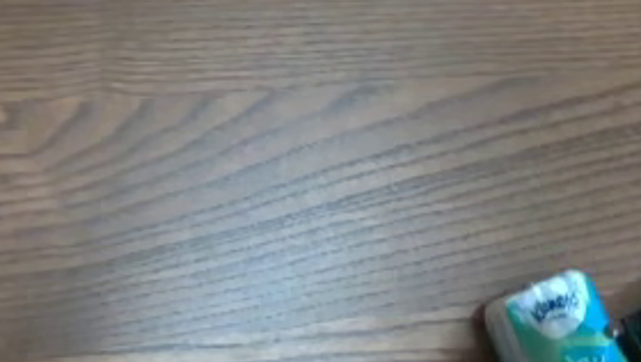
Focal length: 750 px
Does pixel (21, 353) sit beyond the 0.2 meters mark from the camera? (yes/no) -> Yes.
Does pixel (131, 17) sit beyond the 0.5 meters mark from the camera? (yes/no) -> No.
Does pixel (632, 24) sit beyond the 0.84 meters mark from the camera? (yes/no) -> No.
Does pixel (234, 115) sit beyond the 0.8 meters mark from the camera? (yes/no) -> No.
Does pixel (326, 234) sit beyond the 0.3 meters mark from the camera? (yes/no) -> Yes.
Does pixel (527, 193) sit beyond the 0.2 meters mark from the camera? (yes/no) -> Yes.
